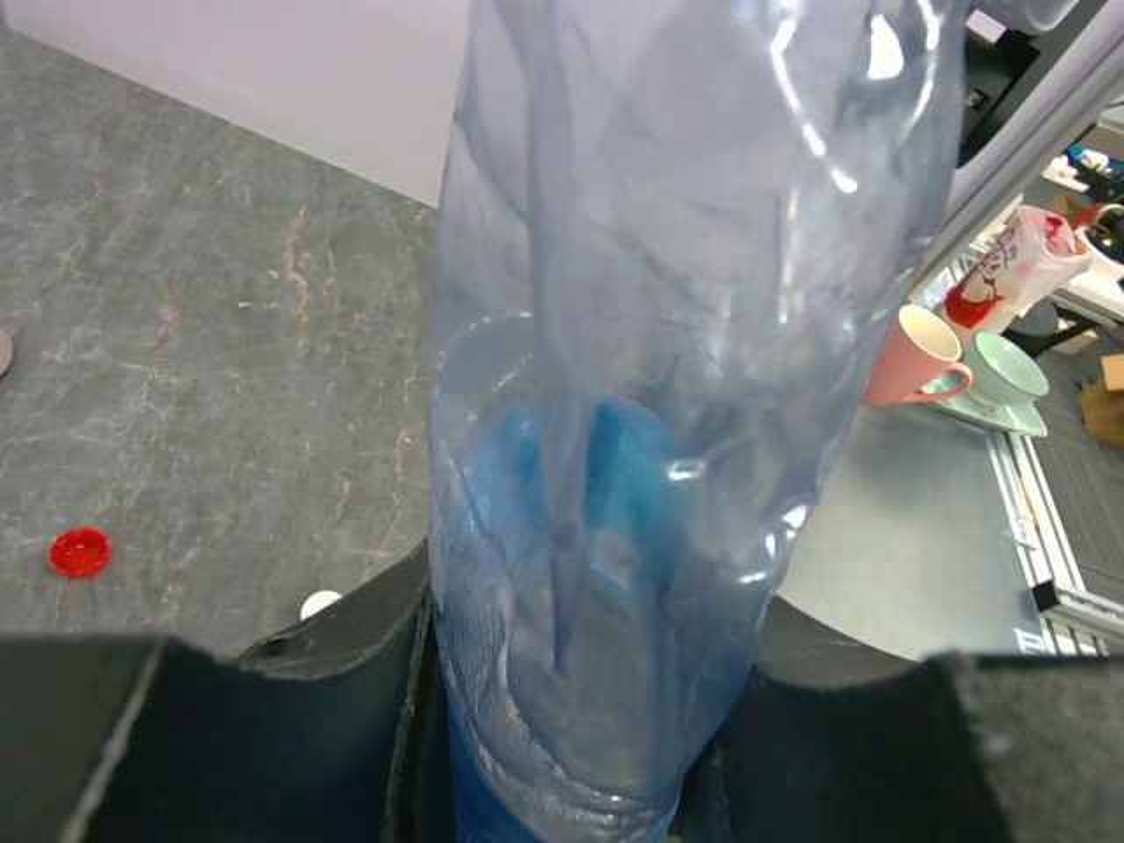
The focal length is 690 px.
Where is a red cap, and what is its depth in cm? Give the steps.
Pixel: (79, 552)
Edges: (80, 527), (80, 576)
Apparent size = 576 - 527 = 49 px
Real size ≈ 3.1 cm
Depth = focal length × real size / apparent size = 690 × 3.1 / 49 = 43.7 cm
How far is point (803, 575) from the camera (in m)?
0.625
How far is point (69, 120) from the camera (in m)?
0.634
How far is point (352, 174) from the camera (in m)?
0.734
